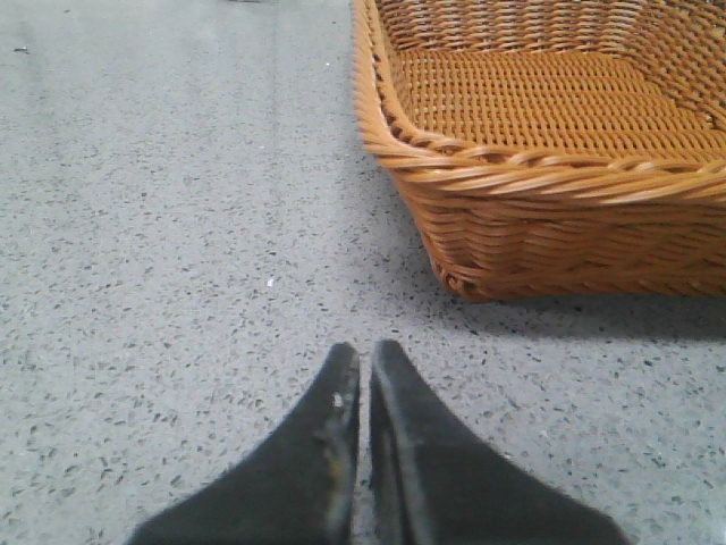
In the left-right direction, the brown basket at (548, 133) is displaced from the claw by 11 cm right.
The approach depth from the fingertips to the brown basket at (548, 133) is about 21 cm.
